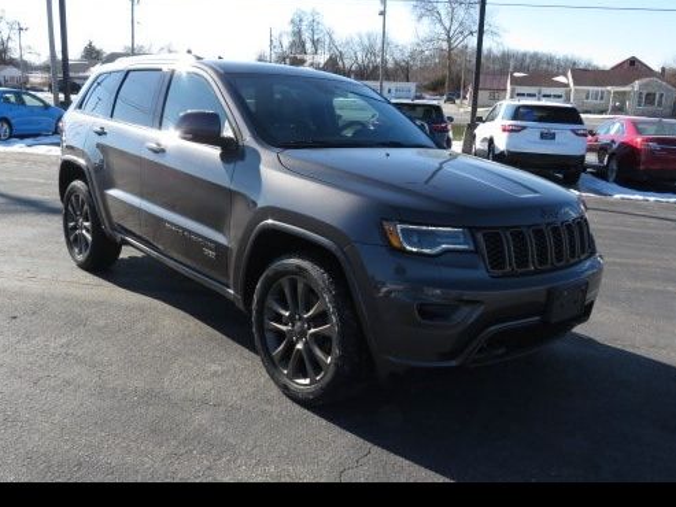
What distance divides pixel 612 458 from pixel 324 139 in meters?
2.40

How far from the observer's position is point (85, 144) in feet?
18.2

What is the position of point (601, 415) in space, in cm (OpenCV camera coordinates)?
(144, 89, 359)

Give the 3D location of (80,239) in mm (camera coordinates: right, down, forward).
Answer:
(-2349, -132, 5814)

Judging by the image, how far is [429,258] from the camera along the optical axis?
9.86 feet

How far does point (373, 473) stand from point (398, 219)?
3.83 ft

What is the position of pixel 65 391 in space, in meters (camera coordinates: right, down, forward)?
(-1.51, 0.76, 3.56)

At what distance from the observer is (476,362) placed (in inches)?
122

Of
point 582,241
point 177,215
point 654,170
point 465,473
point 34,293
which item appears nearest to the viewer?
point 465,473

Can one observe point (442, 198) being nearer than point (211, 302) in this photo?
Yes

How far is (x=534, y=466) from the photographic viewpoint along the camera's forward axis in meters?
3.06

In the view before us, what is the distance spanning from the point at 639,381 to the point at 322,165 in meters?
2.39

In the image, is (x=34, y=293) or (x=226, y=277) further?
(x=34, y=293)

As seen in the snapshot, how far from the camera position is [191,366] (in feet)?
13.0

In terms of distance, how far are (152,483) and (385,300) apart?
4.25 ft

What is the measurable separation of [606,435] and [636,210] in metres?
8.53

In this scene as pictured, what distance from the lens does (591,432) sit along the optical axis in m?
3.40

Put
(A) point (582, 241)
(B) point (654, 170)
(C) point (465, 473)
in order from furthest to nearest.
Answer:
1. (B) point (654, 170)
2. (A) point (582, 241)
3. (C) point (465, 473)

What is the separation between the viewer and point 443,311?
2971 mm

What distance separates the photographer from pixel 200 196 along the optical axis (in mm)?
4086

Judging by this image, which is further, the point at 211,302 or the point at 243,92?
the point at 211,302

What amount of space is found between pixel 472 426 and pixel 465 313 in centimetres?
79

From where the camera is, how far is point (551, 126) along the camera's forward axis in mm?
12658
